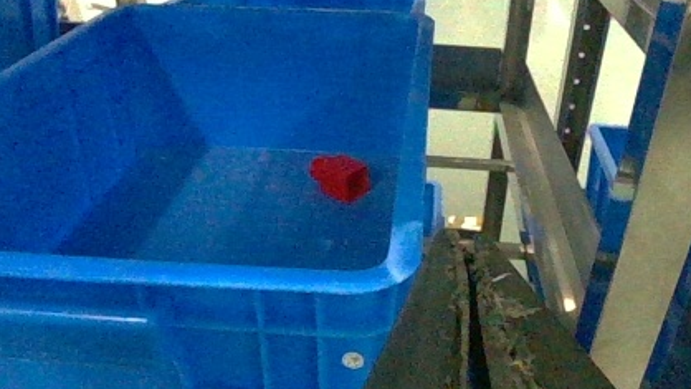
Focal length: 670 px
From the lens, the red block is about 64.0 cm away.
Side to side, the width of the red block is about 5.8 cm.
